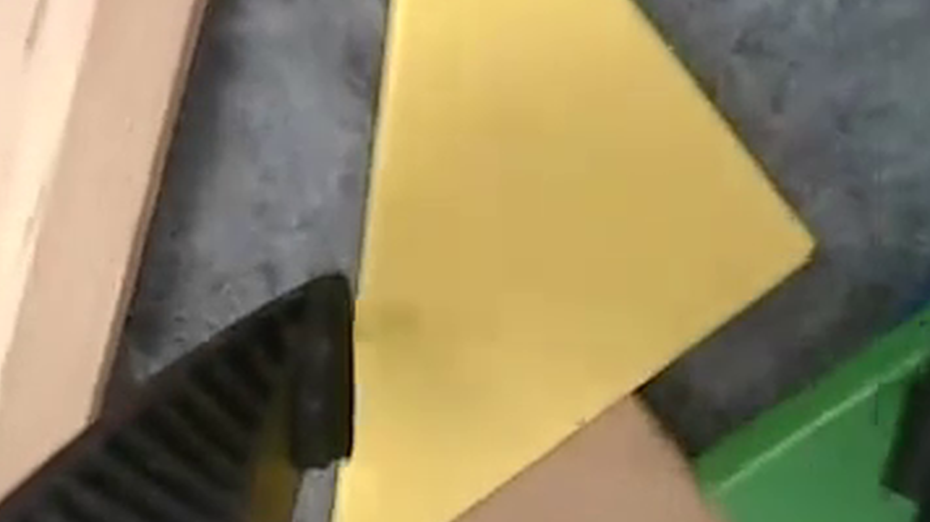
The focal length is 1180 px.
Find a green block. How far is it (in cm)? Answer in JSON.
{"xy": [792, 478], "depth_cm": 12.8}
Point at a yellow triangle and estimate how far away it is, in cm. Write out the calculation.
Position in the image: (570, 217)
Edges: (374, 168), (792, 215)
Size in pixels = sqrt((792 - 374)^2 + (215 - 168)^2) = 421 px
True size: about 4.6 cm
Depth = focal length * true size / size in pixels = 1180 * 4.6 / 421 = 12.9 cm
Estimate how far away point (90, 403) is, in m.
0.131
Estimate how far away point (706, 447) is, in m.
0.144
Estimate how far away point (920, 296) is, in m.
0.136
